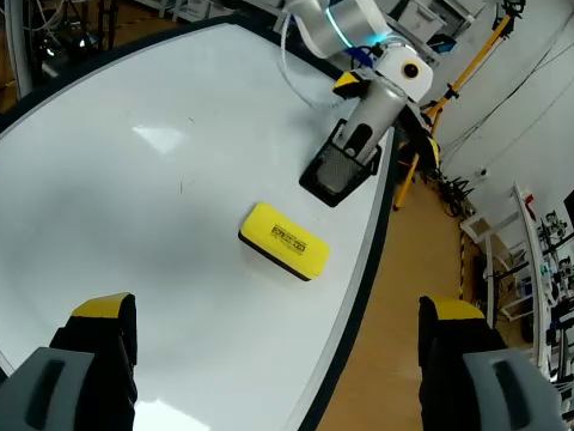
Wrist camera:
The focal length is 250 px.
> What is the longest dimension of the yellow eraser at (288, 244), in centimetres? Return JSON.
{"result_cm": 10.9}
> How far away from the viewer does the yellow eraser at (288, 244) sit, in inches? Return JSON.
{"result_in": 11.5}
